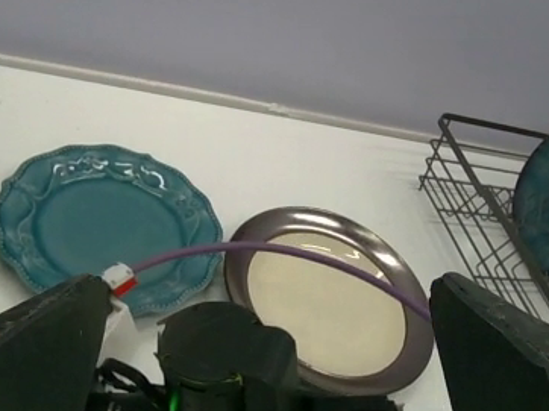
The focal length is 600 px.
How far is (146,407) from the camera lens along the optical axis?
1.124ft

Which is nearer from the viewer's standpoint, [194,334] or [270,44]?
[194,334]

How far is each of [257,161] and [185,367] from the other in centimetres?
44.4

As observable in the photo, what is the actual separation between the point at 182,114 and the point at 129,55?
100mm

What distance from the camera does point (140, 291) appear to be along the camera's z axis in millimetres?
513

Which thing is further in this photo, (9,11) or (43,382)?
(9,11)

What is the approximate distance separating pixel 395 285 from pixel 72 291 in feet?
1.73

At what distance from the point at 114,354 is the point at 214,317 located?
5.45 inches

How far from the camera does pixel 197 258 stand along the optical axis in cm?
55.7

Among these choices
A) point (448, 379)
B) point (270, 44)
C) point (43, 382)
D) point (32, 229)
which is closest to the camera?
point (43, 382)

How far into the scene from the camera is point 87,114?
66.2 centimetres

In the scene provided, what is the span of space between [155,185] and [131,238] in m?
0.07

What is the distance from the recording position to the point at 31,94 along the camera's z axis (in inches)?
25.71

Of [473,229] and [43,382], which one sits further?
[473,229]

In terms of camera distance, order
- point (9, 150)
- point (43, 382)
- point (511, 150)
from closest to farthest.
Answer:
point (43, 382) → point (9, 150) → point (511, 150)

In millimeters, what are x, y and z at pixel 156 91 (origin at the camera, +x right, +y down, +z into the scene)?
(-147, -142, 749)

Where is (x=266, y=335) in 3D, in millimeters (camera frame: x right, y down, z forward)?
(-4, 69, 312)

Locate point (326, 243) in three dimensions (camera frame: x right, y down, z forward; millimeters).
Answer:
(56, 41, 637)

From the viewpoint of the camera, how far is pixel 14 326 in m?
0.10

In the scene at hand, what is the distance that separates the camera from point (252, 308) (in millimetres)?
535

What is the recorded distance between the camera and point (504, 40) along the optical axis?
836 millimetres

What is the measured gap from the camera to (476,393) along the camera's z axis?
0.12 metres

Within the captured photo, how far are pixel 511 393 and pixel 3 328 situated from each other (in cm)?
8.9
